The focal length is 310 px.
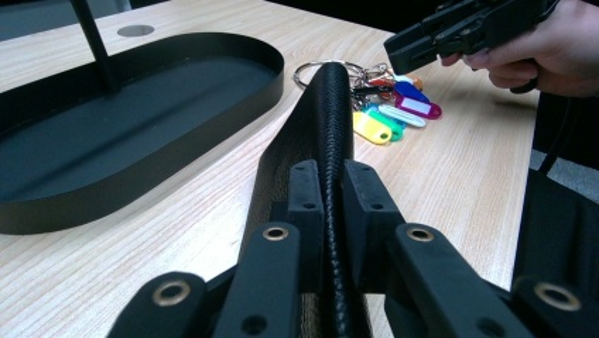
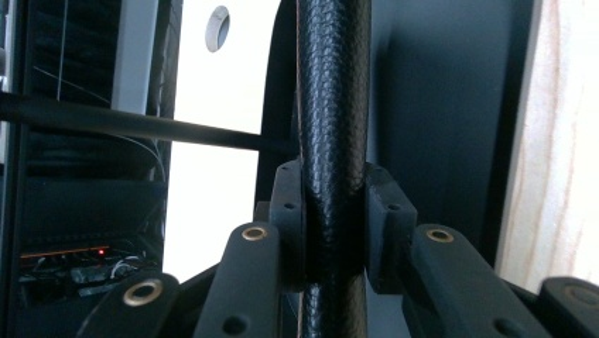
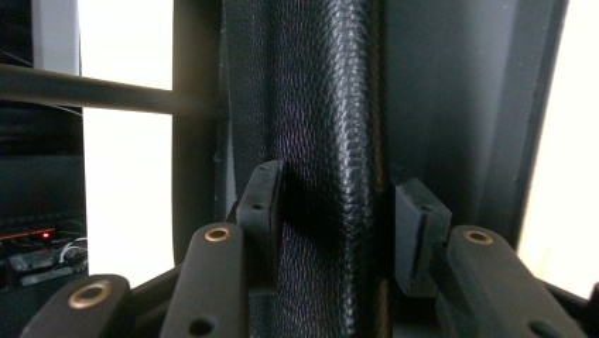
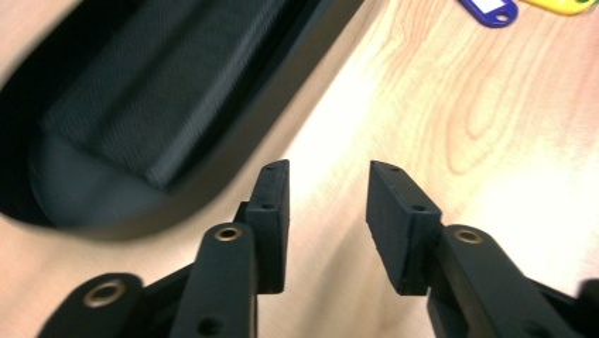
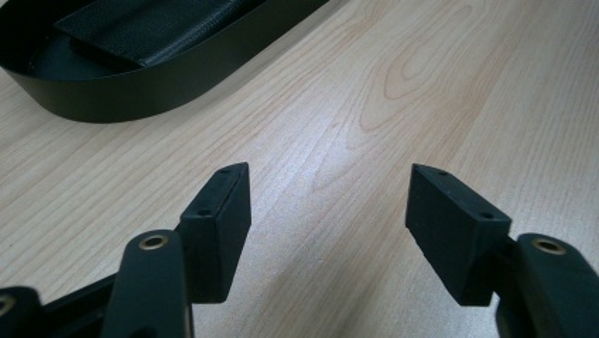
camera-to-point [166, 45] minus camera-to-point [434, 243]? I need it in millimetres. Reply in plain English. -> Point [166, 45] is farther by 97 mm.
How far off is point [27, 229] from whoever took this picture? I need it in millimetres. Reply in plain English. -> That's 139 mm.
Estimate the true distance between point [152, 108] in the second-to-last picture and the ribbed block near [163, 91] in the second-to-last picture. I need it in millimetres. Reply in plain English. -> Just about 12 mm.
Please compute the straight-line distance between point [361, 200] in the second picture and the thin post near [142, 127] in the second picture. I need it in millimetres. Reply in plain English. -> 123 mm
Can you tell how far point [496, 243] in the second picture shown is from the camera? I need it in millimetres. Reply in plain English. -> 149 mm, roughly.
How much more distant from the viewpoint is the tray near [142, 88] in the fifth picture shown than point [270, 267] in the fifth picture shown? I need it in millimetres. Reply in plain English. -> It's 37 mm deeper.
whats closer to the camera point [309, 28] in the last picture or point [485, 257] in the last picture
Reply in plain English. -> Point [485, 257] in the last picture is in front.
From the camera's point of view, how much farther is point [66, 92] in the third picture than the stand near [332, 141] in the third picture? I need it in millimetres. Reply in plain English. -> It's 26 mm deeper.
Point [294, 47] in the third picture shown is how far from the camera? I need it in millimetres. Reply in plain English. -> 100 mm, roughly.
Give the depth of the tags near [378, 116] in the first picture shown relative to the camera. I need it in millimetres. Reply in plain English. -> 292 mm from the camera.
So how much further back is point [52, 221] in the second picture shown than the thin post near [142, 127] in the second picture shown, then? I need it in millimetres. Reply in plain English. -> Point [52, 221] in the second picture shown is farther by 1216 mm.
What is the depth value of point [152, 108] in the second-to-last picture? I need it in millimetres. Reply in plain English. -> About 161 mm from the camera.
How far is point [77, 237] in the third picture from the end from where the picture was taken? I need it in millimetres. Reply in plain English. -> Estimated at 1423 mm.
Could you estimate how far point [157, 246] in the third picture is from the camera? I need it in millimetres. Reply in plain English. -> It's 243 mm away.
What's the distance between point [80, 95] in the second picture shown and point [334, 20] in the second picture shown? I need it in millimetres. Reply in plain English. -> approx 1665 mm
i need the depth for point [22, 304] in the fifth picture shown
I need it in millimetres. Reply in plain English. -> Close to 53 mm.
